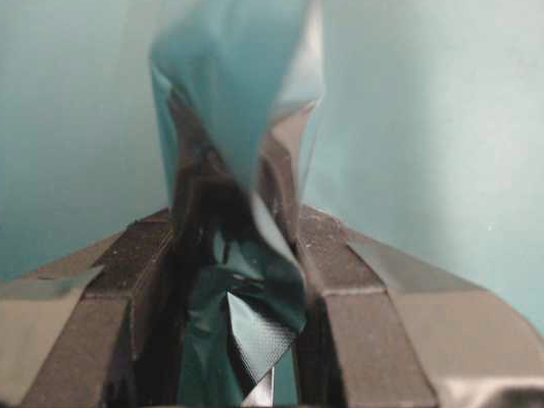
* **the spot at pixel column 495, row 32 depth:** 17.8 cm
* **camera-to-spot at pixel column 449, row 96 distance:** 16.9 cm
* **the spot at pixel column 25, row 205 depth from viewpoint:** 15.3 cm
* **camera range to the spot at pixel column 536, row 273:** 14.9 cm
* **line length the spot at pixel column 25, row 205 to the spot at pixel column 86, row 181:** 1.5 cm
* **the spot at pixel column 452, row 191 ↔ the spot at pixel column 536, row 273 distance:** 2.6 cm
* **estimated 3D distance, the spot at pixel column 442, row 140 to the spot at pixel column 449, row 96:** 1.4 cm
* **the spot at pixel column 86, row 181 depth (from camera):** 15.6 cm
